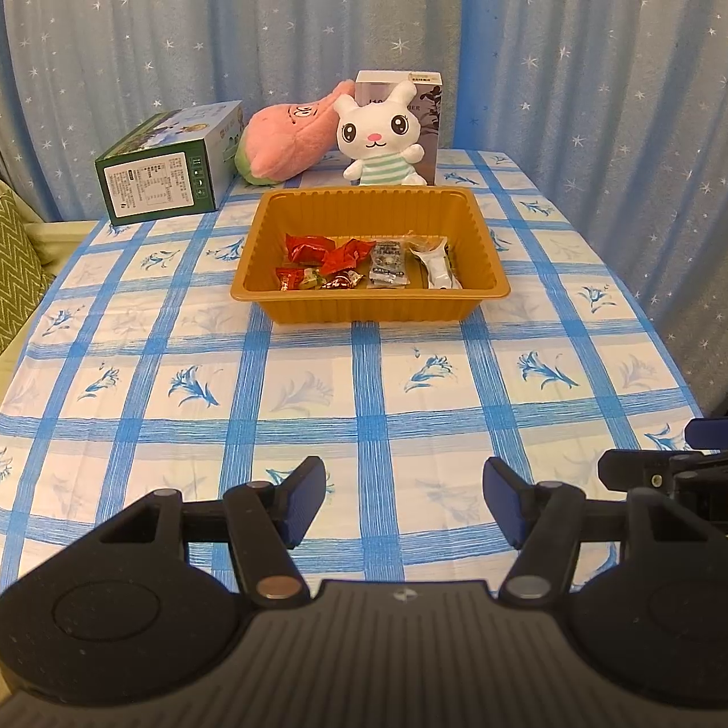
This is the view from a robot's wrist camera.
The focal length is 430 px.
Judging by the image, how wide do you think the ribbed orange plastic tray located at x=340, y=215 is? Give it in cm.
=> 27.3 cm
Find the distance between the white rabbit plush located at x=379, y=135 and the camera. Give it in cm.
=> 54.5 cm
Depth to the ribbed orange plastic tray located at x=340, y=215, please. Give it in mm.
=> 532 mm
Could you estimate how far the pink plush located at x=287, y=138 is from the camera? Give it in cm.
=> 59.9 cm
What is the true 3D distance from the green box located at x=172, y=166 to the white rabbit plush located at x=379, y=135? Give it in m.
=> 0.319 m
